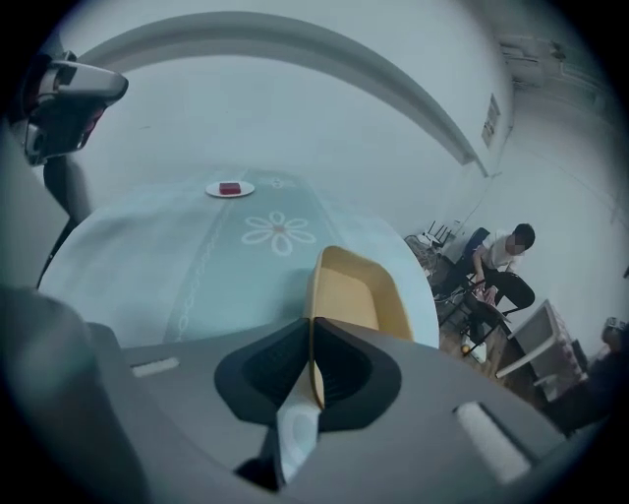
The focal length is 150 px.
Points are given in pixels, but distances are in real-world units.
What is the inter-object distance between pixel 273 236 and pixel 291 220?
0.079 metres

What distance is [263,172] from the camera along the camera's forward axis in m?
0.652

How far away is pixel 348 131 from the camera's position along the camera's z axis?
70.8 cm

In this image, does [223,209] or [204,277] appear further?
[223,209]

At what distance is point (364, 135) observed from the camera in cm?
74.1

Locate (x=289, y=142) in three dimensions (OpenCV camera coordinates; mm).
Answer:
(-135, -563, 672)

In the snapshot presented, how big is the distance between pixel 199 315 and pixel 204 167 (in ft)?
2.492

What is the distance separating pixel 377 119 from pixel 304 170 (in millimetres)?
566

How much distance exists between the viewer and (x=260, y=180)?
545mm

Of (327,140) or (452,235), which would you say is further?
(452,235)

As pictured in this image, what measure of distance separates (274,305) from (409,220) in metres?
1.559

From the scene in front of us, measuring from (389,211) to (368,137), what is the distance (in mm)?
639

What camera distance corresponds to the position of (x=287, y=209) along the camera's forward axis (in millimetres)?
391

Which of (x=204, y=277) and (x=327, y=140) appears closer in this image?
(x=204, y=277)

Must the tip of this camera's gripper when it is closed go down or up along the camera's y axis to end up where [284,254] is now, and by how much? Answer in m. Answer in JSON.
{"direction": "up", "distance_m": 0.045}

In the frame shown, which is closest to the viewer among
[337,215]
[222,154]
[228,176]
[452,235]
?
[337,215]

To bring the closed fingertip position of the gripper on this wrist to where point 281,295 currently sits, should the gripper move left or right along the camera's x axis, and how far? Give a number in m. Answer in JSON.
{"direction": "left", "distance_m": 0.039}

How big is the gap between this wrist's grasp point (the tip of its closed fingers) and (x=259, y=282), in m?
0.118

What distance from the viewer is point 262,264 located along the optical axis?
0.741 feet

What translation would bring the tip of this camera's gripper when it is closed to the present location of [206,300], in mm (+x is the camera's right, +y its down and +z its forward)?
(-129, 11, 50)

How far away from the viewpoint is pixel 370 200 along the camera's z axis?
1055 mm

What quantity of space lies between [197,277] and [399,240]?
1.631ft

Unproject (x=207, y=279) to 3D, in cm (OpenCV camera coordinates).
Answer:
(-15.0, 4.1, 17.9)

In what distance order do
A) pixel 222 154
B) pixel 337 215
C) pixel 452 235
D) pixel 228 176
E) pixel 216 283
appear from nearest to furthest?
pixel 216 283 < pixel 337 215 < pixel 228 176 < pixel 222 154 < pixel 452 235

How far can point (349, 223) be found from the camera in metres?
0.412

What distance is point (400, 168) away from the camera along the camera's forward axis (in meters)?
0.943

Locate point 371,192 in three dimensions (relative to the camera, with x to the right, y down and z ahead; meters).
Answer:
(0.417, -0.423, 1.015)
